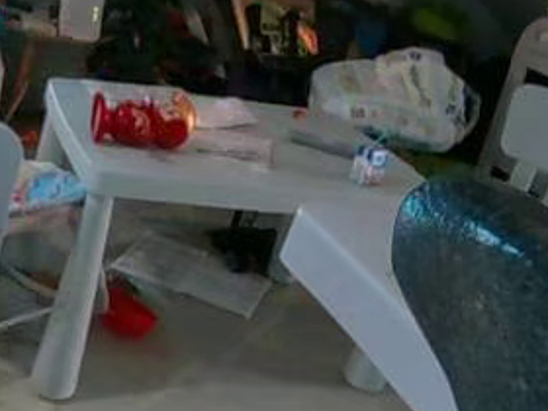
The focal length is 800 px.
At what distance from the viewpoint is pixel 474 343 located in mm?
89

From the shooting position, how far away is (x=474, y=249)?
0.298 ft

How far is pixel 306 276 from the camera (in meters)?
0.565

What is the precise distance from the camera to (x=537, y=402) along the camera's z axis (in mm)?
80

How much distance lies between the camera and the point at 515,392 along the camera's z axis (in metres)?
0.083

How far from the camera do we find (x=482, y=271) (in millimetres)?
89

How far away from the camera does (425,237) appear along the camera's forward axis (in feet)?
0.332
